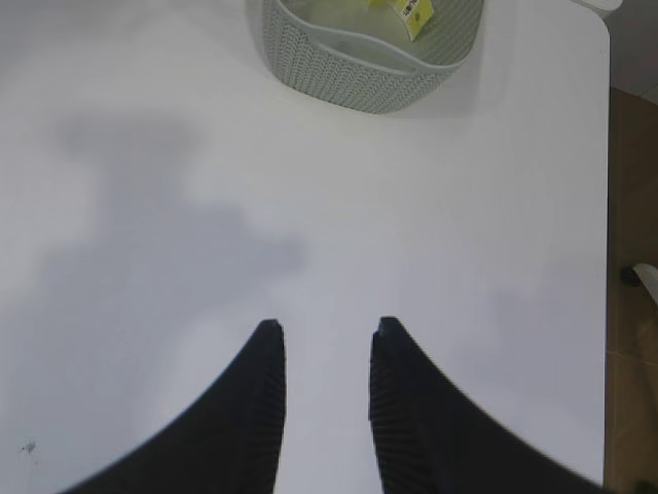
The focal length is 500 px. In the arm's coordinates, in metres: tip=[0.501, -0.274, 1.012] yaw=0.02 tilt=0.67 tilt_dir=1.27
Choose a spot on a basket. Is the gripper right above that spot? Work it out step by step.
Basket: pixel (366, 71)
Going straight down, the gripper lands at: (235, 333)
Gap right in the image ≈ 0.077 m
Gap up in the image ≈ 0.172 m
Image right, in the arm's axes = (cos(yaw), sin(yaw)) = (cos(0.02), sin(0.02)) = (1.000, 0.020)
Image up, in the arm's axes = (-sin(yaw), cos(yaw)) = (-0.020, 1.000)
Move = gap right × image right + gap up × image up = 0.077 × (1.000, 0.020) + 0.172 × (-0.020, 1.000) = (0.074, 0.174) m
New position = tip + move = (0.501, -0.274) + (0.074, 0.174) = (0.575, -0.100) m
Distance to move = √(0.074² + 0.174²) = 0.189 m
Lined up (within 0.02 m)? 0.189 ≥ 0.02, so no
